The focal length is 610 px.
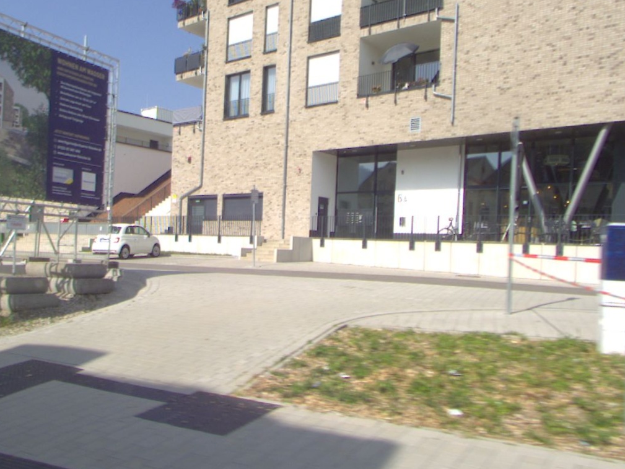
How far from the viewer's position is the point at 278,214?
31272mm

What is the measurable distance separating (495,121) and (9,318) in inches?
804

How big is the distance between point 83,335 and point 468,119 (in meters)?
21.0

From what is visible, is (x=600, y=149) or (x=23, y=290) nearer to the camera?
(x=23, y=290)

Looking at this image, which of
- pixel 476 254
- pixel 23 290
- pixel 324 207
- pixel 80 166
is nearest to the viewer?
pixel 23 290

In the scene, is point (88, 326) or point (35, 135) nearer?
point (88, 326)

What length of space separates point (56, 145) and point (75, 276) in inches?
103

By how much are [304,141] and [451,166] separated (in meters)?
7.10

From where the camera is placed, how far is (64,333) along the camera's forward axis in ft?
26.4

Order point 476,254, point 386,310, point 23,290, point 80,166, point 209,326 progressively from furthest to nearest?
point 476,254
point 80,166
point 23,290
point 386,310
point 209,326

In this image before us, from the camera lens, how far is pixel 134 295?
1219cm

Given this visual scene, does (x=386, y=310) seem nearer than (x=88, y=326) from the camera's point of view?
No

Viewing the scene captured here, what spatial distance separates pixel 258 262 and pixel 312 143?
28.9 ft

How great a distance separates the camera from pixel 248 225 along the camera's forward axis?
106 ft

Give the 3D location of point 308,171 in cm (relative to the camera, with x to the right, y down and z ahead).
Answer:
(-25, -300, 3032)

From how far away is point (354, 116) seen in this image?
94.9 feet

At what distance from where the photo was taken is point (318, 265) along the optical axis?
2365 centimetres

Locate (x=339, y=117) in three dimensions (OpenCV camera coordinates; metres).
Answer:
(1.18, -5.34, 29.44)

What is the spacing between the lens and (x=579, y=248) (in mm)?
20127

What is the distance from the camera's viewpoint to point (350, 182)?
33259 mm

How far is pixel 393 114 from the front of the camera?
2778cm

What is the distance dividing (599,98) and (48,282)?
65.6 feet

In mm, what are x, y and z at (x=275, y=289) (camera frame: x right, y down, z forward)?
(-703, 1009, 11524)
